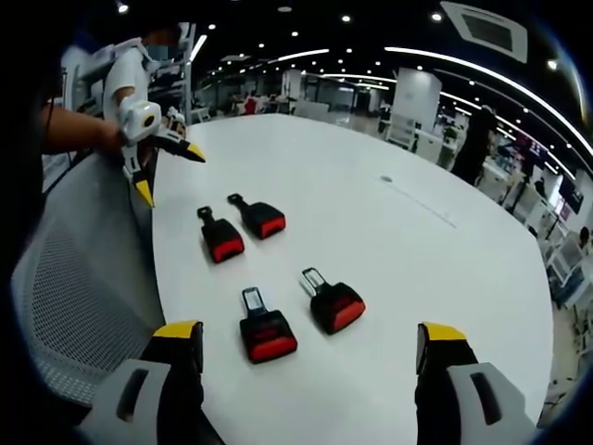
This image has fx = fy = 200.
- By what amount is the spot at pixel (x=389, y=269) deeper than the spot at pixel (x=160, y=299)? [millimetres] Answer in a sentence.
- Relative to the camera, the spot at pixel (x=389, y=269) is deeper than the spot at pixel (x=160, y=299) by 81 mm.
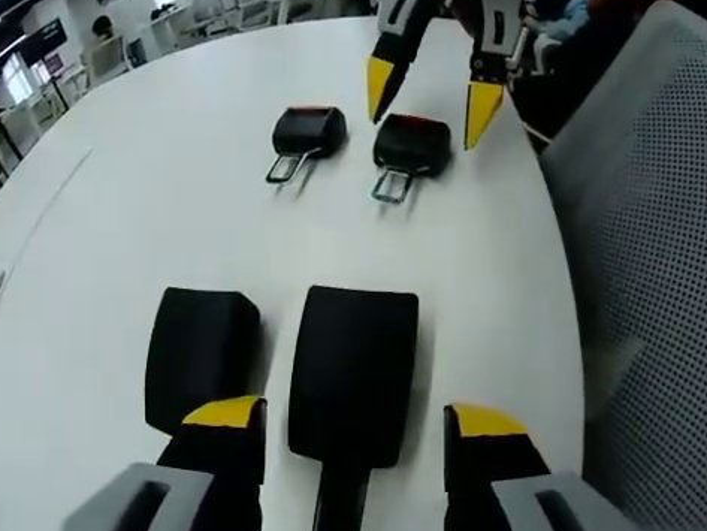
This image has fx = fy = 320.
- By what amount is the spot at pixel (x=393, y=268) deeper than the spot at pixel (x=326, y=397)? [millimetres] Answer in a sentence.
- Relative to the camera, the spot at pixel (x=393, y=268) is deeper than the spot at pixel (x=326, y=397) by 61 mm.
